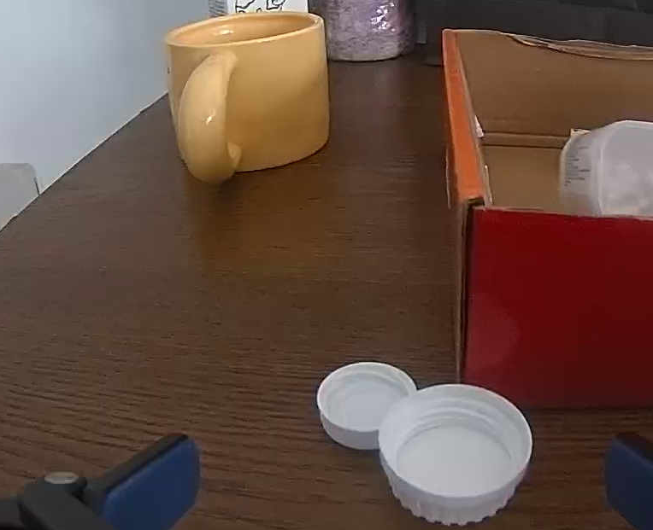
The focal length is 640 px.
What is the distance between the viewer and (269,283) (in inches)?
10.31

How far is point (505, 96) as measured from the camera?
0.351m

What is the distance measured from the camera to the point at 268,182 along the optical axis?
0.345 m

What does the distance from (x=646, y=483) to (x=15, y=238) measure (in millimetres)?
317

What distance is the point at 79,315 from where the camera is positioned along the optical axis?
0.830 ft

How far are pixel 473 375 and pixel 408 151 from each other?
0.214 m

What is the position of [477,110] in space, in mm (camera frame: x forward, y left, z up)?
(359, -87, 91)

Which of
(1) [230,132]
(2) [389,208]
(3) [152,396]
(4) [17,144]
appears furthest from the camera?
(4) [17,144]

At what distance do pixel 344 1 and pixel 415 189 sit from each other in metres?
0.288

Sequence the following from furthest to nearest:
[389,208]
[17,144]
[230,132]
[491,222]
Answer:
1. [17,144]
2. [230,132]
3. [389,208]
4. [491,222]

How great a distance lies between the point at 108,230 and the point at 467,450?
0.224 metres

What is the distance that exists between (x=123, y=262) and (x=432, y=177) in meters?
0.167

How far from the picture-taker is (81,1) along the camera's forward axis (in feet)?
2.278

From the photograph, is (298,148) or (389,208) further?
(298,148)

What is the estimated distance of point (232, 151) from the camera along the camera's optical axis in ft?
1.118

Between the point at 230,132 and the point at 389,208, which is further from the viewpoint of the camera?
the point at 230,132

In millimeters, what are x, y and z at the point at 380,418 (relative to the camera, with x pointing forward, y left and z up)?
(181, -15, -44)

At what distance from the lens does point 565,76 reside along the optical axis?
0.338 meters

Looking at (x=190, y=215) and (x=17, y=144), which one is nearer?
(x=190, y=215)

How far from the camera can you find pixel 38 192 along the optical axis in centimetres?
86.2

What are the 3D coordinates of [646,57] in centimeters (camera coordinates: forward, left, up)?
(32.2, -18.2, 12.3)

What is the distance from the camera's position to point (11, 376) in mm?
222

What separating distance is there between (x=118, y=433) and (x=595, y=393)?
0.494 ft
